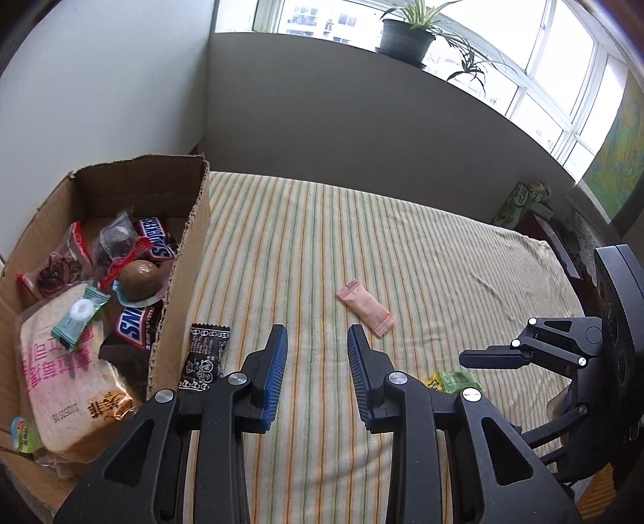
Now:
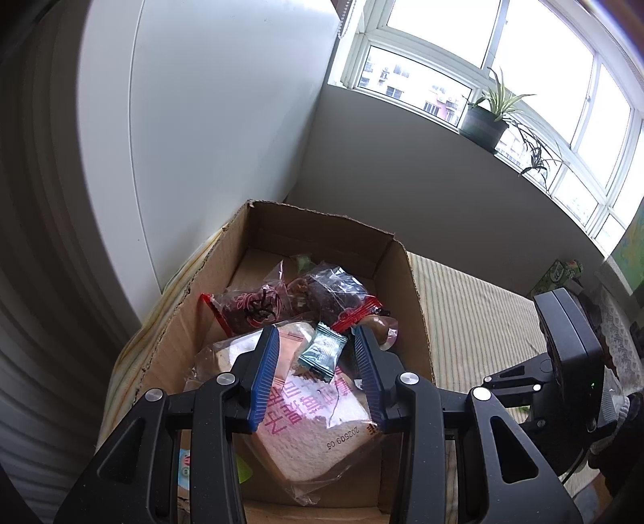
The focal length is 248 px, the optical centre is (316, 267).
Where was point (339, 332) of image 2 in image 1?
[104, 289]
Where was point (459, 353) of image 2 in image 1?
[330, 301]
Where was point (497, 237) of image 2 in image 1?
[442, 159]
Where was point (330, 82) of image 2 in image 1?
[220, 30]
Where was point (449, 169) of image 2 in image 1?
[367, 90]
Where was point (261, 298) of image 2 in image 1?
[48, 266]
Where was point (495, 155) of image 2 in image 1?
[423, 69]
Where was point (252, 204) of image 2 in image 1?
[74, 174]
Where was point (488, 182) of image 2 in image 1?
[418, 98]
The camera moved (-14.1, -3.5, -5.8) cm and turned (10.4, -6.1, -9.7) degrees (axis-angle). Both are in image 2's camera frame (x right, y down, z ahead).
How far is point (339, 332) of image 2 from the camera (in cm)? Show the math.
Same point in image 1: (104, 289)
Lens distortion: too large to triangulate
Estimated depth ≈ 18.3 cm
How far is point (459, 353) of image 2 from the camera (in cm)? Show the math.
Same point in image 1: (330, 301)
Lens distortion: too large to triangulate
Estimated depth ≈ 23.7 cm
